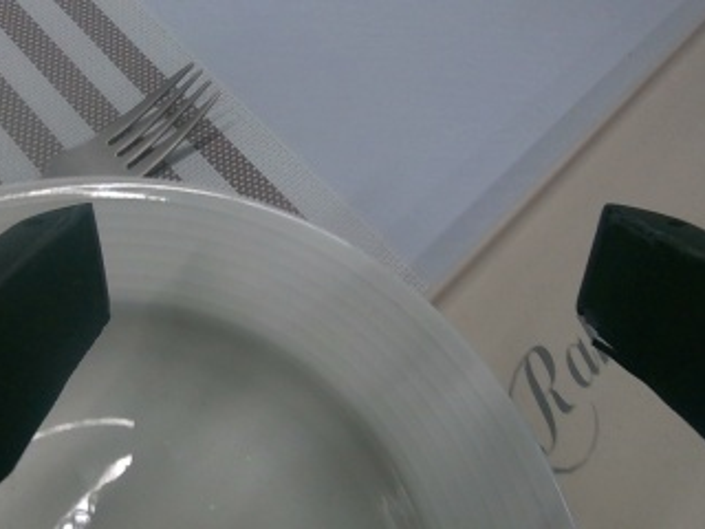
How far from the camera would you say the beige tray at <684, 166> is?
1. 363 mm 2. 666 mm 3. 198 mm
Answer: 3. 198 mm
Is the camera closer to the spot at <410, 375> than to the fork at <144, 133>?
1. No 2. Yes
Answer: 2. Yes
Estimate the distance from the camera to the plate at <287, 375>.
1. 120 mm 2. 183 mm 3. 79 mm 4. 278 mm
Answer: 1. 120 mm
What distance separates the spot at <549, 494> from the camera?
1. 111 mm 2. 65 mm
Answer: 1. 111 mm
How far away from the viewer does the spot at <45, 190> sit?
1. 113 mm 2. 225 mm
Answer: 1. 113 mm
